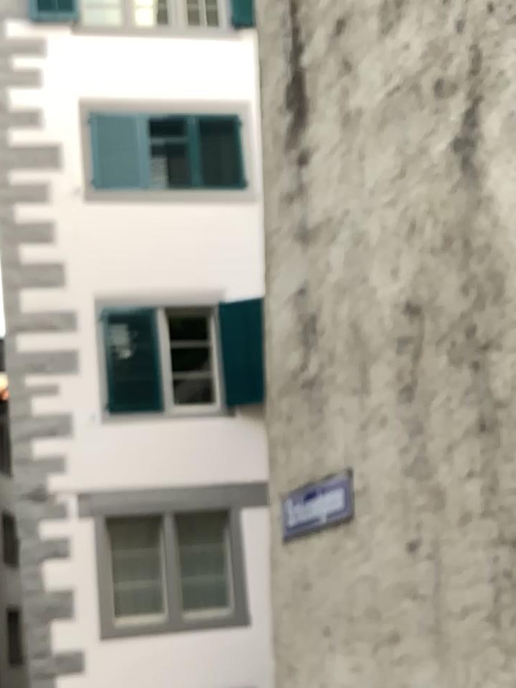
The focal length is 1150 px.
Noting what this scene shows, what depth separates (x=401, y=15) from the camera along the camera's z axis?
16.6ft

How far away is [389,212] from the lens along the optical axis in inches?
196

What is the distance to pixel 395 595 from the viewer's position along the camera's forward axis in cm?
465

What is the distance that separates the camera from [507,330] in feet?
12.9

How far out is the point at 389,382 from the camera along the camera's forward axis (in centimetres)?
486

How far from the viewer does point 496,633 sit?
3.88 meters
